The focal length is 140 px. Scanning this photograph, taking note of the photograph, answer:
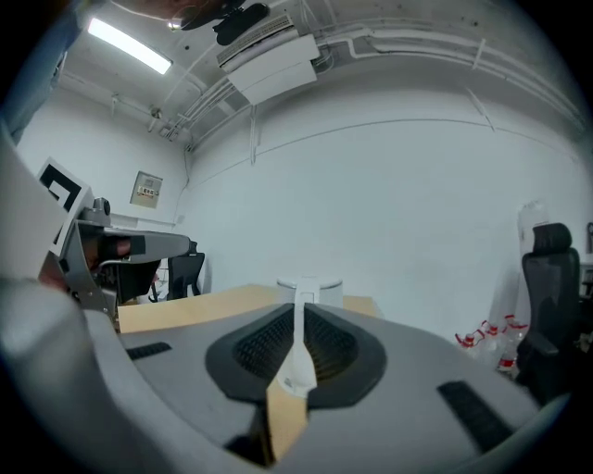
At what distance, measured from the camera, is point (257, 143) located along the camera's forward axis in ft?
4.560

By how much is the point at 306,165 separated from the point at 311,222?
1.634 ft

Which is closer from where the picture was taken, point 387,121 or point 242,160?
point 387,121

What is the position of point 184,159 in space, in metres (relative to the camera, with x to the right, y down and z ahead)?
(-2.047, -1.384, 1.944)

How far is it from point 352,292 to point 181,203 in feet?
9.233

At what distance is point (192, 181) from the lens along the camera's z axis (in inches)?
76.45

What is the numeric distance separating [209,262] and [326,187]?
1515 millimetres

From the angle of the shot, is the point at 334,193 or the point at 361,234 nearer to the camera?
the point at 361,234

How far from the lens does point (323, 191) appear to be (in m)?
1.015

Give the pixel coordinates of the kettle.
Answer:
(311, 287)

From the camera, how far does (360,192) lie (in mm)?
904

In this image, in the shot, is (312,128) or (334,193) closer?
(334,193)

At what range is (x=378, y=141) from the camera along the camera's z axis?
86.9 centimetres

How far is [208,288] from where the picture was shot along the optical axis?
1.487 metres

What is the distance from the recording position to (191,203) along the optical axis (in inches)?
73.53

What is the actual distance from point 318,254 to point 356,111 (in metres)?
1.300

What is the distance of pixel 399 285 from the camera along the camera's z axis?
29.25 inches

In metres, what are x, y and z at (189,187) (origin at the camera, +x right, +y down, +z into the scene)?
(-1.841, -0.826, 1.963)
